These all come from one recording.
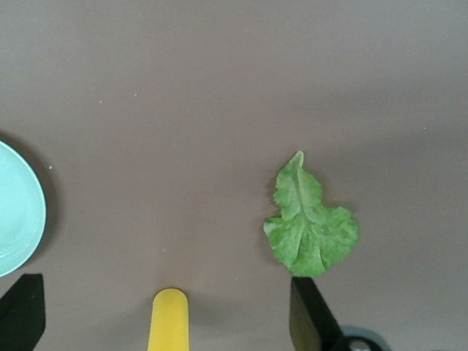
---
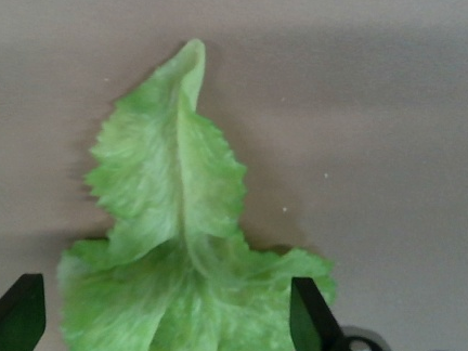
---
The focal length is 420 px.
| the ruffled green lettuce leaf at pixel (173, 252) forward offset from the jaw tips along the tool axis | 16 millimetres. |
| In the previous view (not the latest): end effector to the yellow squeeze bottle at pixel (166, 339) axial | 280 millimetres. |
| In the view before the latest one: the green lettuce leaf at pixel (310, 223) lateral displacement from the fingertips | 160 millimetres to the right. |
